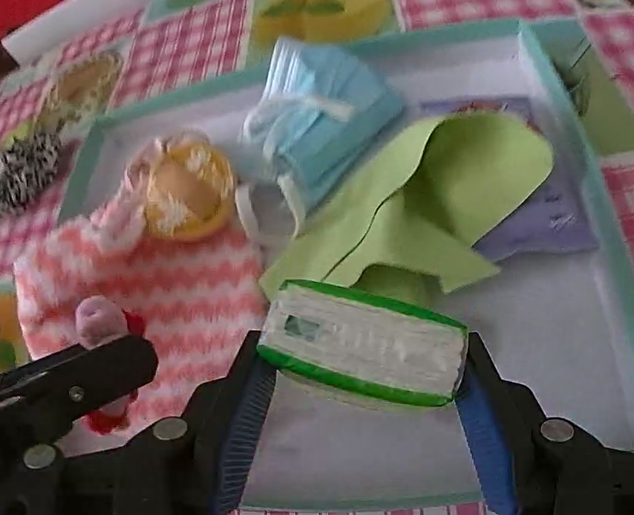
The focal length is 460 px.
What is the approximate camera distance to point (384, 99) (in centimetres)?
22.7

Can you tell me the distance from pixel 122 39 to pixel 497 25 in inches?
13.75

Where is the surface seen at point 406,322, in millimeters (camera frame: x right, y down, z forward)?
(20, 15, 100)

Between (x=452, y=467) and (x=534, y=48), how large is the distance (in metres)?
0.208

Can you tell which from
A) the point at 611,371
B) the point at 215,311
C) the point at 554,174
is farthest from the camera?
the point at 215,311

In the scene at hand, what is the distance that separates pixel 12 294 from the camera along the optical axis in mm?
285

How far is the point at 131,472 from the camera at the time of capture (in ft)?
0.223

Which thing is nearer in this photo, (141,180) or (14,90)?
(141,180)

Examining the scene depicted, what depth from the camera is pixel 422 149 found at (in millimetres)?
175

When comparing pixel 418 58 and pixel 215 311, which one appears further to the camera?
pixel 418 58

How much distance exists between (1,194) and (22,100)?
182mm

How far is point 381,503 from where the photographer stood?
144 millimetres

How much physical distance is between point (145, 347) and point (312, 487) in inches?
3.47

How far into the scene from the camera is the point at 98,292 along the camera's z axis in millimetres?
205

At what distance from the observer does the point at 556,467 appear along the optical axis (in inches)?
2.65

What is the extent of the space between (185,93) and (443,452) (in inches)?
9.80

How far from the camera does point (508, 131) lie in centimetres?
17.3

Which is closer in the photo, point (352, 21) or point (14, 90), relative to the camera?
point (352, 21)

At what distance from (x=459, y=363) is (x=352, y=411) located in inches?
3.74

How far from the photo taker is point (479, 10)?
0.863ft

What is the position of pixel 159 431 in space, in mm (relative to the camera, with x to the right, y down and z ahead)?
(-31, 34, 80)

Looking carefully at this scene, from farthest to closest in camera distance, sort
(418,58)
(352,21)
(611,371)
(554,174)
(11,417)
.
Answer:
1. (352,21)
2. (418,58)
3. (554,174)
4. (611,371)
5. (11,417)

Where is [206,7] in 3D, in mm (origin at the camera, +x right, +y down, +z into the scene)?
(-105, -223, 360)
